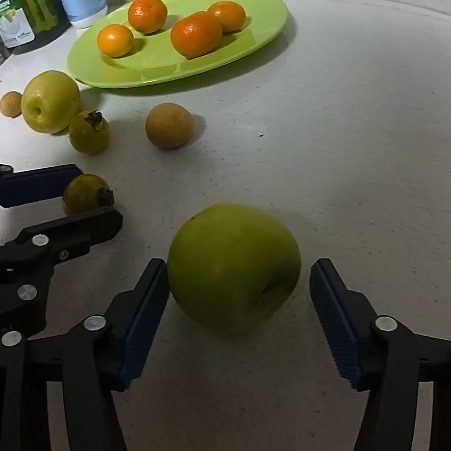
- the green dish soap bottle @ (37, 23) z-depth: 0.306 metres
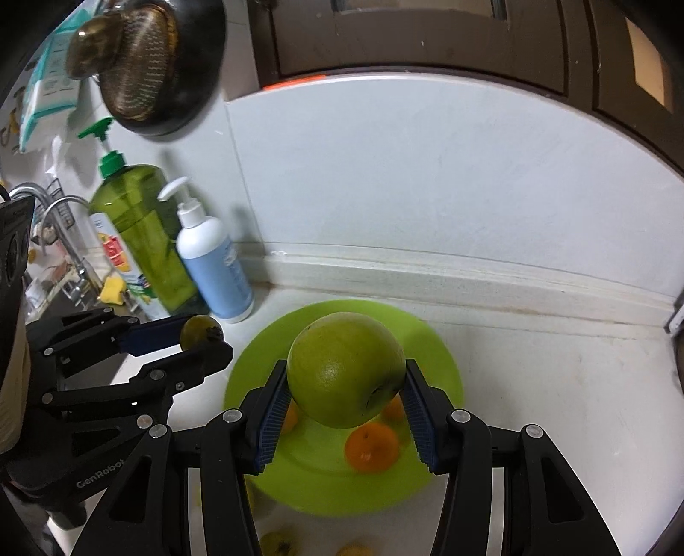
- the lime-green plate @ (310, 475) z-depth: 0.176 metres
